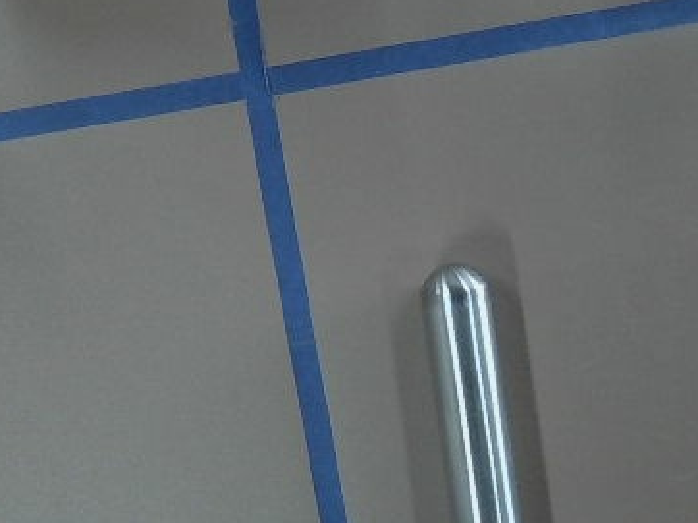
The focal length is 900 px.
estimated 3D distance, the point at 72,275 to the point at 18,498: 8cm
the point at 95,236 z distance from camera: 32cm
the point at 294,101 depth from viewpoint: 31cm
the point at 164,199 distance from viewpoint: 32cm
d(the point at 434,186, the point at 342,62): 5cm
